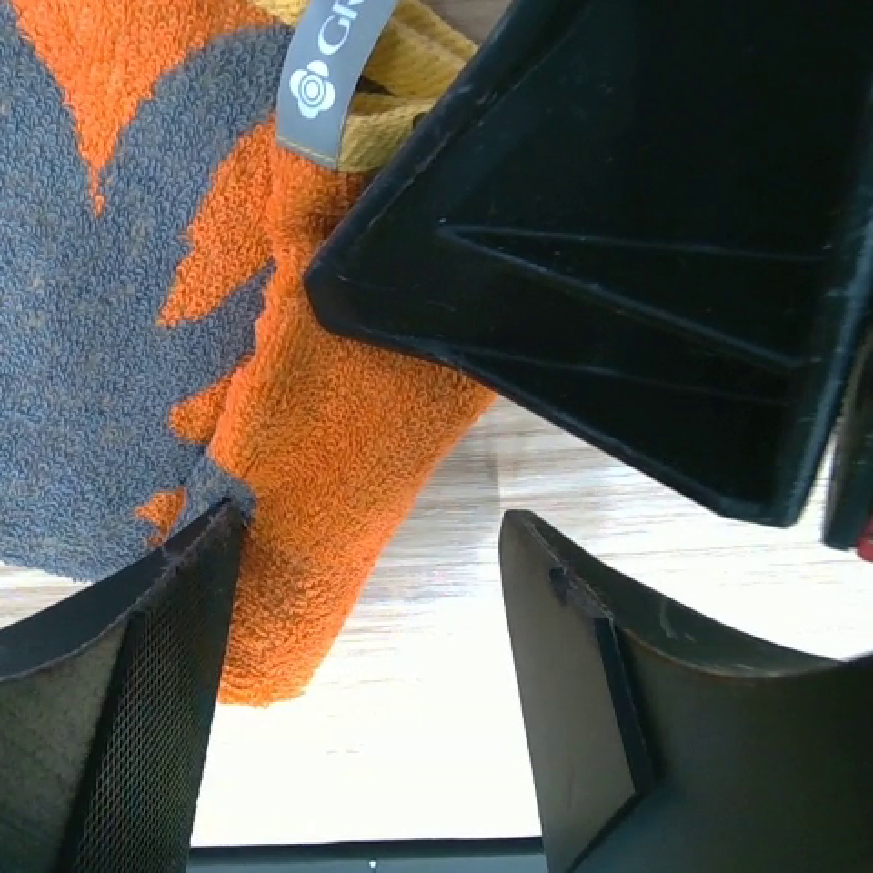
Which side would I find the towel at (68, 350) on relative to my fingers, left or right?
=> left
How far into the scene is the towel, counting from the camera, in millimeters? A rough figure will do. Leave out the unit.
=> 136
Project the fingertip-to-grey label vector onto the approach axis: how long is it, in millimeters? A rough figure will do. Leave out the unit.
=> 29
